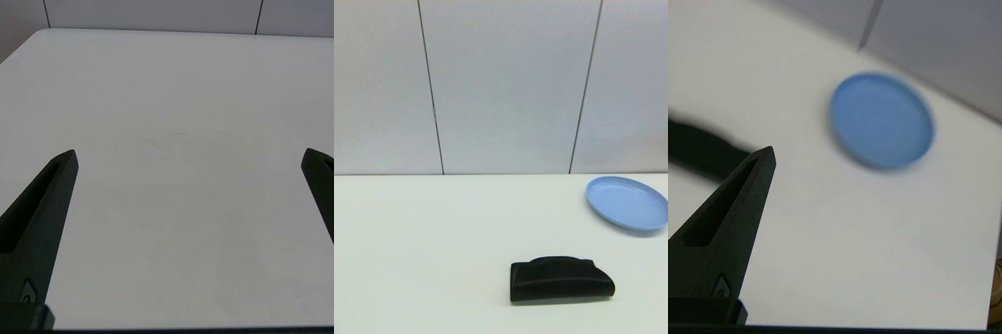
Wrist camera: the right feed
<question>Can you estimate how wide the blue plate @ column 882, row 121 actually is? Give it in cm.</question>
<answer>around 19.9 centimeters</answer>
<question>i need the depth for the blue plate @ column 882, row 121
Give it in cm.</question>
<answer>around 56.3 centimeters</answer>
